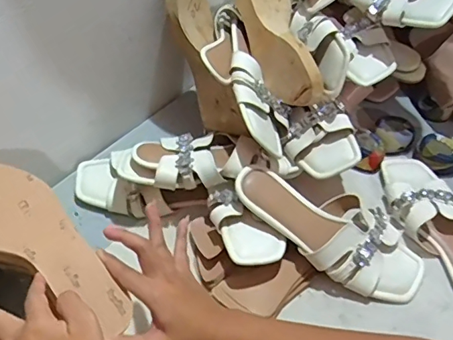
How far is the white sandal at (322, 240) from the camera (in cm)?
57.5
